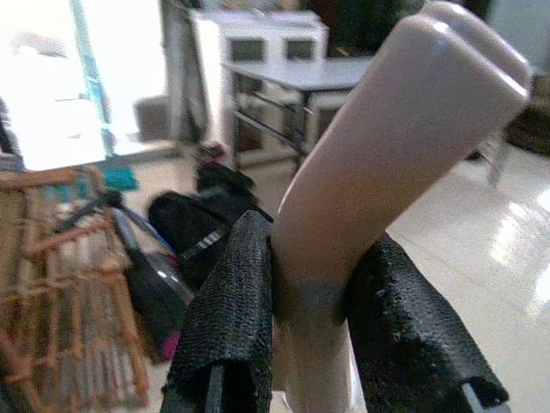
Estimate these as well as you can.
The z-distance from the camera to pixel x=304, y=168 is 2.9 inches.
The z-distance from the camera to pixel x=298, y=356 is 3.5 inches.
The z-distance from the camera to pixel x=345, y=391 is 3.9 inches.
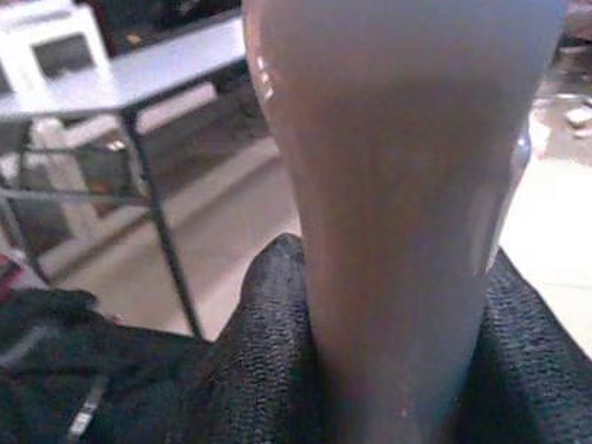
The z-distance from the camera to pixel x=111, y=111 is 45.9 inches.
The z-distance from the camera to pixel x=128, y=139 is 46.9 inches.
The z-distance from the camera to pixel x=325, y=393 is 2.8 inches.
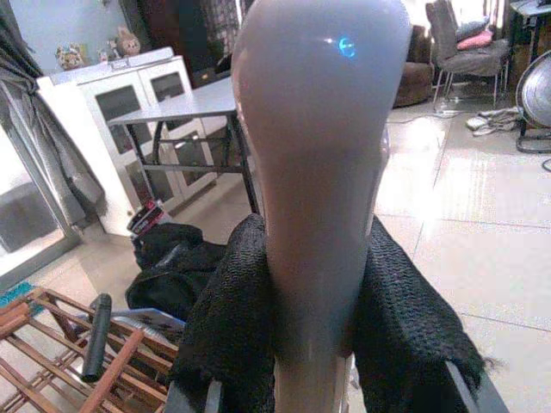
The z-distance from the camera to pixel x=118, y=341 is 26.3 inches.
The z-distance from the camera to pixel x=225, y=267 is 2.8 inches.
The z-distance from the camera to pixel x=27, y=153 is 67.5 inches.
